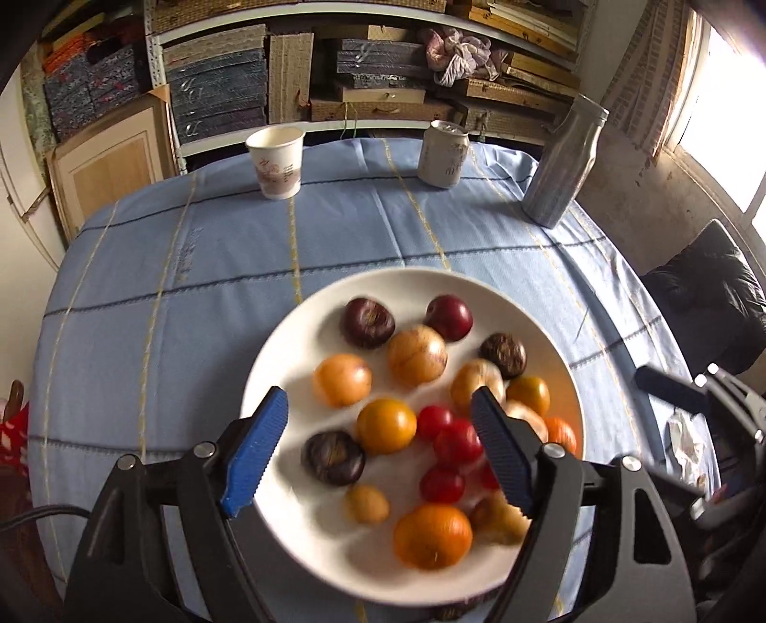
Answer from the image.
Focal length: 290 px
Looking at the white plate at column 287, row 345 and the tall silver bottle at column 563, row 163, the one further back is the tall silver bottle.
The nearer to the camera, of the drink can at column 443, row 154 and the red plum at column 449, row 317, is the red plum.
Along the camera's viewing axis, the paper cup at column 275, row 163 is 29.8 centimetres out.
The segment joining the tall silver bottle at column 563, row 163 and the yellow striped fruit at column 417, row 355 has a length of 34.0 centimetres.
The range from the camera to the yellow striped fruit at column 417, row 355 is 19.6 centimetres.
